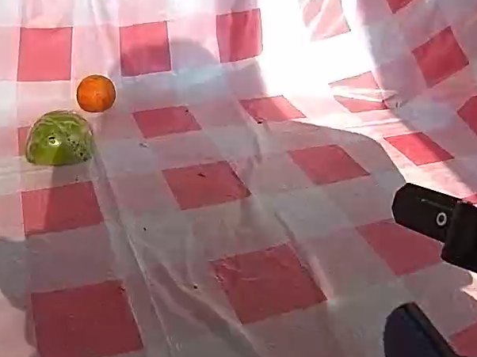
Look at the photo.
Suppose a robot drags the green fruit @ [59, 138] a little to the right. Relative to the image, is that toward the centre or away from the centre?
toward the centre
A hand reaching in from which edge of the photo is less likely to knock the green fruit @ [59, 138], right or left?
right
